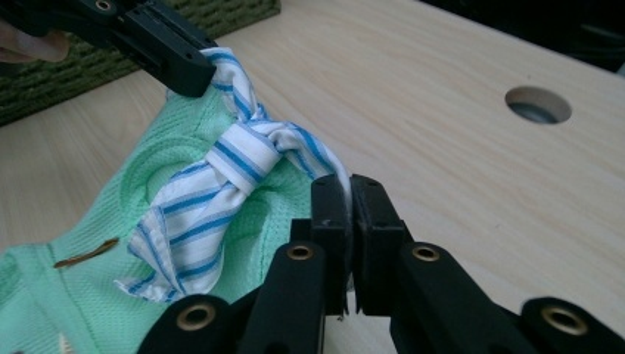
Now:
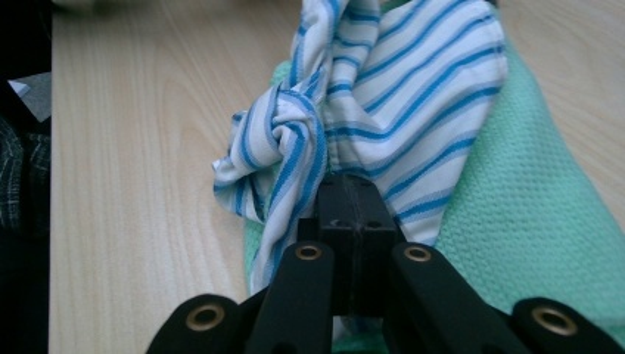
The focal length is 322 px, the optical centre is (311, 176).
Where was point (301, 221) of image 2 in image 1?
on the gripper
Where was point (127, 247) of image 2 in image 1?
out of view
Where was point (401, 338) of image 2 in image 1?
on the gripper
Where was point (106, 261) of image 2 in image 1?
out of view
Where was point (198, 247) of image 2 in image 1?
out of view
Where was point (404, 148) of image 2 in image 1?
out of view
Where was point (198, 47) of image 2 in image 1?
out of view
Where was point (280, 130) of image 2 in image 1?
moved
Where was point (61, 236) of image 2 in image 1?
out of view
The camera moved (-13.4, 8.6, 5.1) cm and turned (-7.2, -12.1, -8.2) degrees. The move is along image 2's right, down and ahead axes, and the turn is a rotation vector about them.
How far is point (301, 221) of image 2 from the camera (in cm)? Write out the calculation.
Match in image 1: it moves with the camera, so can't triangulate
Estimated depth ~ 8.6 cm
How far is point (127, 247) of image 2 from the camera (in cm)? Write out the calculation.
Match in image 1: out of view, so can't triangulate
Estimated depth ~ 13.0 cm
